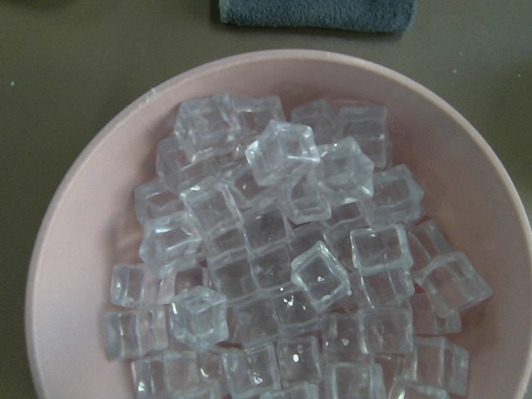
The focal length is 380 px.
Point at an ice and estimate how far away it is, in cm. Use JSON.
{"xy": [318, 273], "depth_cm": 18.8}
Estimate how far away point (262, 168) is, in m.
0.174
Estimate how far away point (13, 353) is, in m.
0.231
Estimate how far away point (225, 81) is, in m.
0.155
